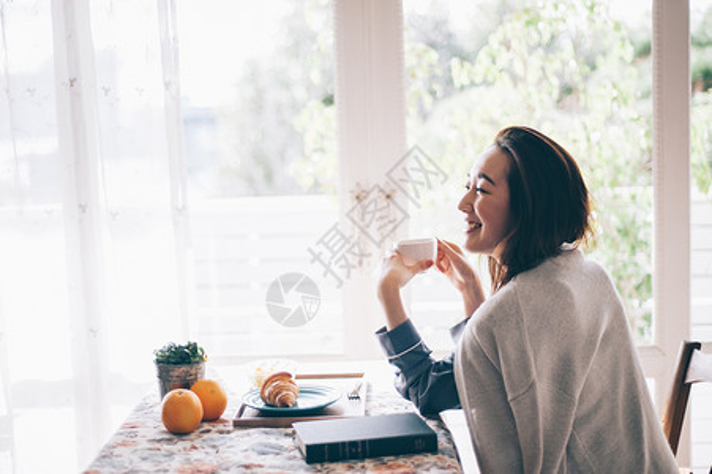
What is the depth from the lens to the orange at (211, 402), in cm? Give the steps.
Edges: (202, 378), (218, 419)
Physical size across the line of sight ~ 8.4 cm
Size in the image = sqrt((218 - 202)**2 + (419 - 378)**2) = 44 px
Focal length ~ 720 px
Distance = focal length * physical size / size in the image = 720 * 8.4 / 44 = 137.5 cm
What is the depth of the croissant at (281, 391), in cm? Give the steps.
Edges: (259, 389), (299, 389)
Physical size across the line of sight ~ 7.8 cm
Size in the image = 299 - 259 = 40 px
Distance = focal length * physical size / size in the image = 720 * 7.8 / 40 = 140.4 cm
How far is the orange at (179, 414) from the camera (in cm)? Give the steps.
Edges: (181, 388), (181, 434)
Physical size across the line of sight ~ 8.2 cm
Size in the image = 434 - 388 = 46 px
Distance = focal length * physical size / size in the image = 720 * 8.2 / 46 = 128.3 cm
